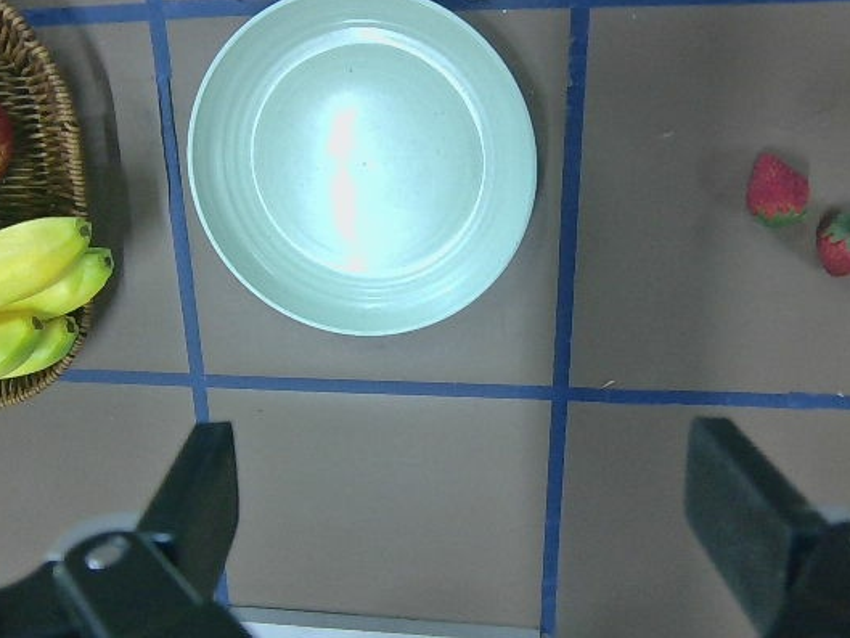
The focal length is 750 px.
Q: What distance is the red strawberry at (776,188) from the robot's fingertips (centimetres)? Return JSON.
A: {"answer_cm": 30.8}
Q: Which direction and how far sideways to align the fingertips with the plate at (363,148) (centimetres)? Return JSON. Positive means right.
A: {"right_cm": -4.3}
Q: Please tell me how far I should go up or down in the gripper frame to center on the plate at (363,148). Measure in centimetres. Return JSON. Positive means up.
A: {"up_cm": 3.9}
Q: how much further forward from the gripper tips to the plate at (363,148)
Measure in centimetres. Return JSON.
A: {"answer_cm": 28.8}
